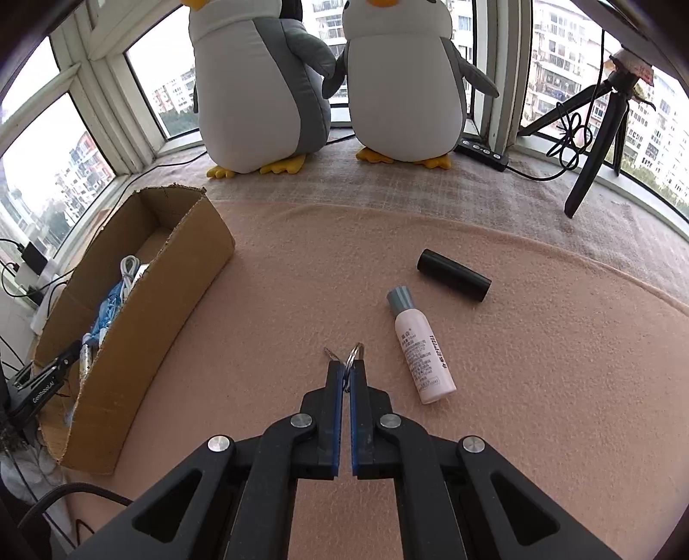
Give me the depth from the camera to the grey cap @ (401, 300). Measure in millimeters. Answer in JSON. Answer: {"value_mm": 160}
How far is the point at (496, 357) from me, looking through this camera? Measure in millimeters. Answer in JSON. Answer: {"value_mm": 146}
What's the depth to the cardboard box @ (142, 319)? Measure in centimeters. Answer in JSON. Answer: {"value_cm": 14.5}
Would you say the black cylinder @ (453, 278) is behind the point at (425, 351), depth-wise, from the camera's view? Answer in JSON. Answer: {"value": true}
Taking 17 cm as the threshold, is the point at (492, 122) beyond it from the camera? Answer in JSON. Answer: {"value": true}
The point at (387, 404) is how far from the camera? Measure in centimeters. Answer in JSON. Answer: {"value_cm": 9.1}
